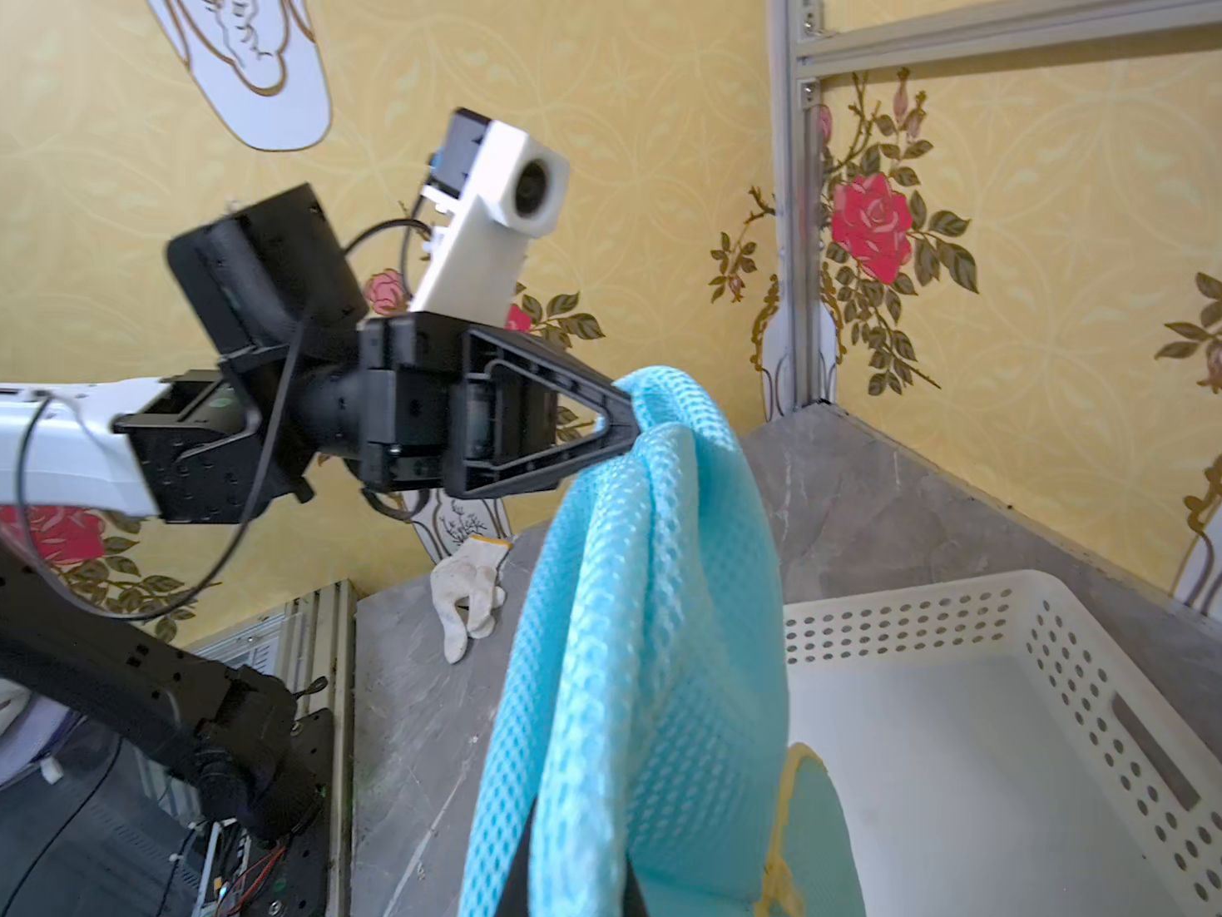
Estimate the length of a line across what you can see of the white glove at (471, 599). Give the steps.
Actual size ≈ 9.0 cm
Edge pixels: (433, 596), (502, 603)
Apparent size = √((502 − 433)² + (603 − 596)²) = 69 px
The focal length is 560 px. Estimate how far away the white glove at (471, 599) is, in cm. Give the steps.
Depth = focal length × actual size ÷ apparent size = 560 × 9.0 ÷ 69 = 73.0 cm
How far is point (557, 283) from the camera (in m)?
0.697
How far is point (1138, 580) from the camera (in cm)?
49.6
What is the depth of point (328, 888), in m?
0.469
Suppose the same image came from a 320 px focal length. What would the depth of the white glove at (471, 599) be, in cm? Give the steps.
Depth = focal length × actual size ÷ apparent size = 320 × 9.0 ÷ 69 = 41.7 cm
